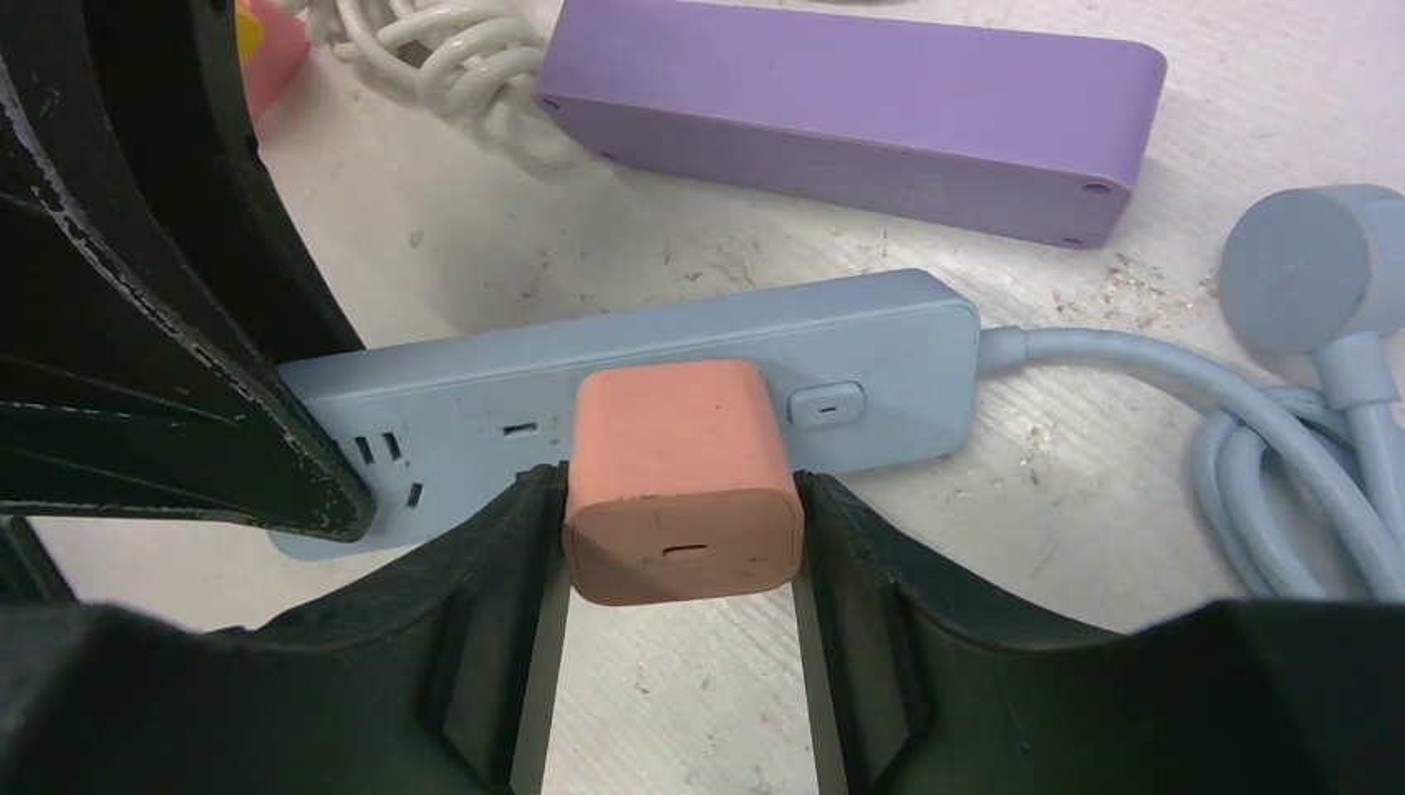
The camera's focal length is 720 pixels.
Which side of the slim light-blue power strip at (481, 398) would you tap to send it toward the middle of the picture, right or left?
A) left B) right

A) left

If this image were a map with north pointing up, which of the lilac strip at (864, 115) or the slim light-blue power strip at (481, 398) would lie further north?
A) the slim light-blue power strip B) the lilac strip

B) the lilac strip

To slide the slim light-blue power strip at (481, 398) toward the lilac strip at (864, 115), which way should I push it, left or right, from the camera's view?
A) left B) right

B) right

